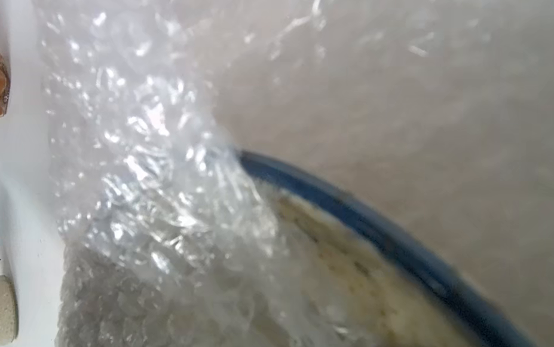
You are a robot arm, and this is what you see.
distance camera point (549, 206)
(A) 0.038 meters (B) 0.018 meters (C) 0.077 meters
(C)
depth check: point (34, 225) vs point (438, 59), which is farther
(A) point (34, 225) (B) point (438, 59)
(A)
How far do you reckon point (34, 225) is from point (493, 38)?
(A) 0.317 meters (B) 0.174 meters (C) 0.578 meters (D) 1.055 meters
(A)
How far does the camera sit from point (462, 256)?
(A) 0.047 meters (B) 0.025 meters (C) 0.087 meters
(C)
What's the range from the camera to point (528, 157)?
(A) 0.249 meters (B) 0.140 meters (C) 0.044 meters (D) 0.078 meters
(D)
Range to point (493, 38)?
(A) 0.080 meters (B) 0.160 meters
(A)
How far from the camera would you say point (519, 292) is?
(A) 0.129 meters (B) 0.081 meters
(B)
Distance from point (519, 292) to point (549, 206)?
0.016 meters.
